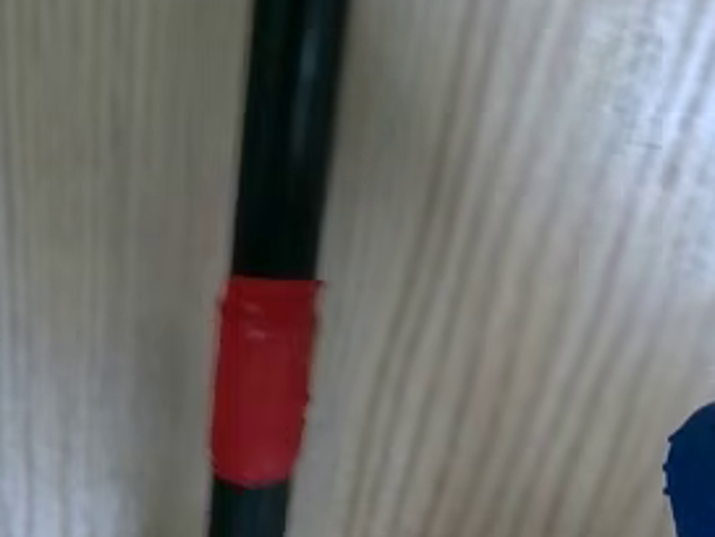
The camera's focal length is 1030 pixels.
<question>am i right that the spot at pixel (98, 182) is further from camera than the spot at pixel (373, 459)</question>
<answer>No.</answer>
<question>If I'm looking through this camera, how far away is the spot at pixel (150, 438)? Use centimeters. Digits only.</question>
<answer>16.6</answer>
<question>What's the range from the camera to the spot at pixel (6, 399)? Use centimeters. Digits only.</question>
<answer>15.9</answer>
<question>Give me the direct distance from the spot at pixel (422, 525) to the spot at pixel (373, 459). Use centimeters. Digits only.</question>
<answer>1.7</answer>
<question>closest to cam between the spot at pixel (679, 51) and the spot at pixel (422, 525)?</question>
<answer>spot at pixel (679, 51)</answer>
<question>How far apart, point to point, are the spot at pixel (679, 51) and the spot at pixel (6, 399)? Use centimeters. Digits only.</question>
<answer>11.3</answer>
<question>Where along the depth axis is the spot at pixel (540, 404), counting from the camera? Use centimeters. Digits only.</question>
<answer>17.0</answer>
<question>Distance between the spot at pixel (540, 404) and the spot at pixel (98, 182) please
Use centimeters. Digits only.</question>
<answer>7.9</answer>
